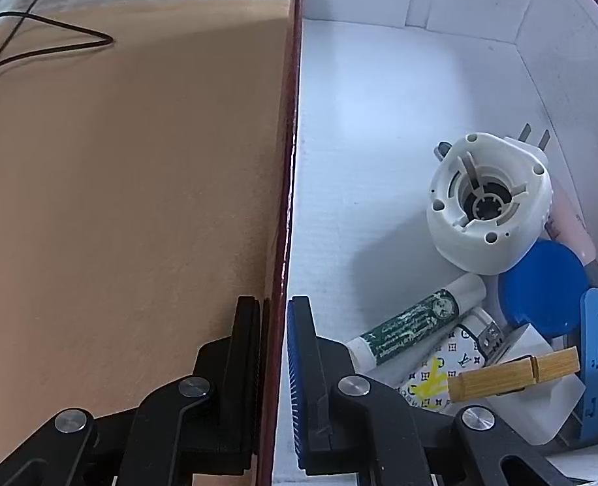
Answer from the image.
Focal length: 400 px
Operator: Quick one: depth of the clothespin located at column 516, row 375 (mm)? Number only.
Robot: 137
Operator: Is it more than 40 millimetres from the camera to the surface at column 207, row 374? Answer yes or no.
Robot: yes
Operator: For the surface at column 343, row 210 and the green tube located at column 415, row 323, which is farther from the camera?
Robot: surface at column 343, row 210
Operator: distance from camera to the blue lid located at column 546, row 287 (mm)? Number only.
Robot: 168
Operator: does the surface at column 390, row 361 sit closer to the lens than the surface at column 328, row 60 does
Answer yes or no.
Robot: yes
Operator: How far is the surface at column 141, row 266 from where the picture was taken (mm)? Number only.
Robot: 187
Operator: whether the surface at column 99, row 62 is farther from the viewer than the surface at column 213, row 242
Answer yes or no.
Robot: yes
